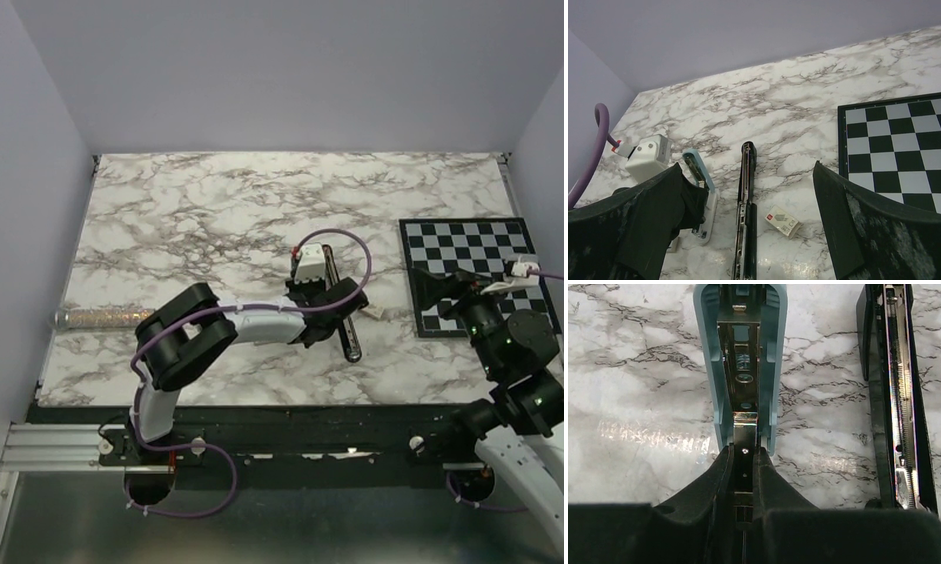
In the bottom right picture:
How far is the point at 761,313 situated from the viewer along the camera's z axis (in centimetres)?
9.5

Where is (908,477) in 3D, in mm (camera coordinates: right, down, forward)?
(81, 28, 156)

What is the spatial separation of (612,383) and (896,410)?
0.174m

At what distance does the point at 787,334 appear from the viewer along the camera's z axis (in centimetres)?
19.9

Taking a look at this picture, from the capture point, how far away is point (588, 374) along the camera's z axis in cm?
19.7

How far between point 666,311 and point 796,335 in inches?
3.57

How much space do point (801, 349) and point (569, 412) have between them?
0.156 meters

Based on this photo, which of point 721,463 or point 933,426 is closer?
point 721,463

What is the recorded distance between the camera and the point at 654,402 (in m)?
0.192

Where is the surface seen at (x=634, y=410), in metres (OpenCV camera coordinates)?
(-0.077, -0.009, 0.192)

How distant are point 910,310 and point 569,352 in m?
0.218

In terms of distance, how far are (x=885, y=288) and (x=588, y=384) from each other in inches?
7.67

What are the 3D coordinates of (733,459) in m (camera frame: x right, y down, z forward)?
(-0.009, 0.015, 0.128)

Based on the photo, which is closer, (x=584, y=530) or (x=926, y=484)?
(x=584, y=530)

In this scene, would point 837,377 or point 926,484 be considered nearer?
point 926,484

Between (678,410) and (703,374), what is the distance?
2.8 centimetres

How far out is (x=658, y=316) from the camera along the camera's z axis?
204 millimetres

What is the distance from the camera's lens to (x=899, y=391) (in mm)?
162

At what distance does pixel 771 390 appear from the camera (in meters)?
0.124

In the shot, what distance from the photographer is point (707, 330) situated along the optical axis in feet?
0.319

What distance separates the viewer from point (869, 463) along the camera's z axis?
0.596 feet

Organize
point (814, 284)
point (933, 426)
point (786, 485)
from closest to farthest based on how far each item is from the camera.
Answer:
point (786, 485) → point (933, 426) → point (814, 284)

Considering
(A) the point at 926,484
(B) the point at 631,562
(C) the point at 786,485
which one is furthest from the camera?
(A) the point at 926,484
